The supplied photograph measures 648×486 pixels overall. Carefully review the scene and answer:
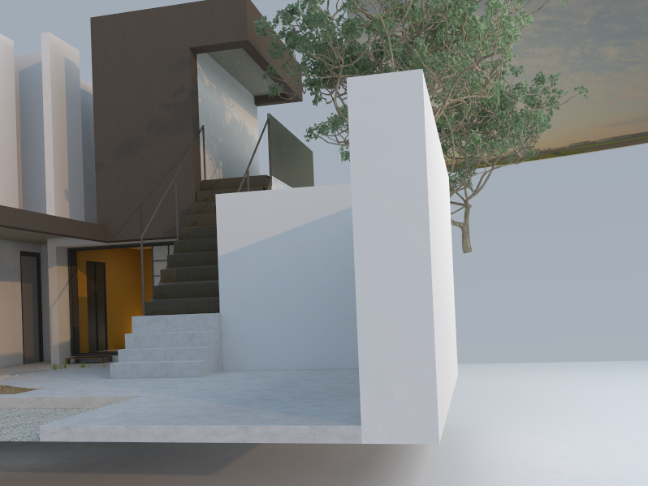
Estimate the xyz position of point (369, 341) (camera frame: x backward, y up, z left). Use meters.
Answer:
(-4.56, -0.63, -0.29)

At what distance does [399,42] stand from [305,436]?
6.97 meters

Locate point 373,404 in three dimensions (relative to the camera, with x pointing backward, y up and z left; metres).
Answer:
(-4.52, -1.03, -0.31)

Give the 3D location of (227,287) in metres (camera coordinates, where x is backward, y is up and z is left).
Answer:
(-9.01, -0.56, 1.22)

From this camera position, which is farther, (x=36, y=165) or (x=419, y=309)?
(x=36, y=165)

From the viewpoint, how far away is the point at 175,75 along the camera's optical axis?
11.7m

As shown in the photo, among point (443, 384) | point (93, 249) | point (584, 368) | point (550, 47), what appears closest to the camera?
point (443, 384)

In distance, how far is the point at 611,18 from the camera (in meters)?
20.3

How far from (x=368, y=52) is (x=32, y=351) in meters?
7.94

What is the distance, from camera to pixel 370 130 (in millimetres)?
4658

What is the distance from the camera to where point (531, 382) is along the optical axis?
42.0ft

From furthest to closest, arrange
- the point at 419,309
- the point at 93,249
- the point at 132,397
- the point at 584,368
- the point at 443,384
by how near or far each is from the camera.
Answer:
the point at 584,368
the point at 93,249
the point at 132,397
the point at 443,384
the point at 419,309

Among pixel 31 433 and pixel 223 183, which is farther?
pixel 223 183

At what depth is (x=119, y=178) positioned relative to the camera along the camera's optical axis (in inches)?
464

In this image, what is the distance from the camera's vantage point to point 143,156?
462 inches

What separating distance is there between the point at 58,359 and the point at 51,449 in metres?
4.35

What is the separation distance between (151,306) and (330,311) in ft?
8.11

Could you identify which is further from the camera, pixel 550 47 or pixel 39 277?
pixel 550 47

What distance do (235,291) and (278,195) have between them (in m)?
1.32

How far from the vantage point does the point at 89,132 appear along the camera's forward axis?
15.3m

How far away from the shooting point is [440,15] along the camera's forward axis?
978 cm

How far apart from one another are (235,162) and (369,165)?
921 centimetres

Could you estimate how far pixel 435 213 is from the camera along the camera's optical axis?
5331 millimetres
